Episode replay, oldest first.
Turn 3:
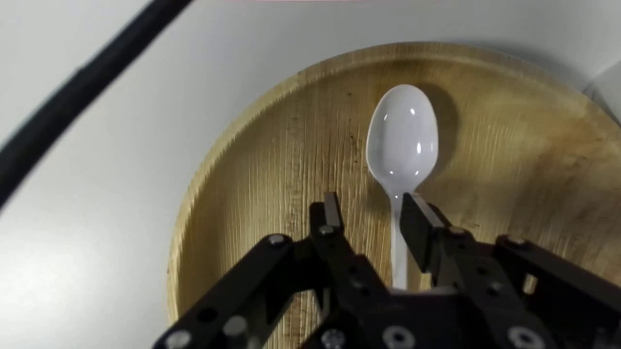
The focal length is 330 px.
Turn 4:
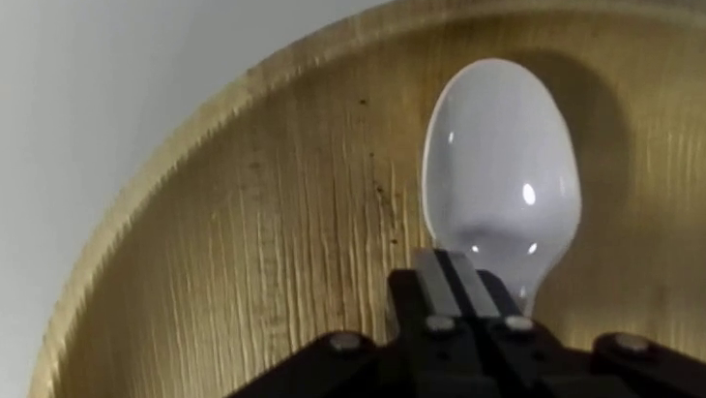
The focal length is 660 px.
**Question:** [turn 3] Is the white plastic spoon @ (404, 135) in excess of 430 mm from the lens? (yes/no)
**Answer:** No

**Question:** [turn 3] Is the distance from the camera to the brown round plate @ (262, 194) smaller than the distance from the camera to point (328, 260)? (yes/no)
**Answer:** No

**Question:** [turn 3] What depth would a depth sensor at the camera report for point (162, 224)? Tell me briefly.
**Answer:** 206 mm.

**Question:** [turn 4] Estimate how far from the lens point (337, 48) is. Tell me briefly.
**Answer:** 159 mm, roughly.

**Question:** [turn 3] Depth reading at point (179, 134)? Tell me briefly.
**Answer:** Somewhere near 207 mm.

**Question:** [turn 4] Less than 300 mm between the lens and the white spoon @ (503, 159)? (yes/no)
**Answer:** Yes

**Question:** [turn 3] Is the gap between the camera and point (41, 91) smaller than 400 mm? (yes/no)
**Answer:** Yes

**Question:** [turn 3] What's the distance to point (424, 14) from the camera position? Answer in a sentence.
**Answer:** It's about 193 mm away.

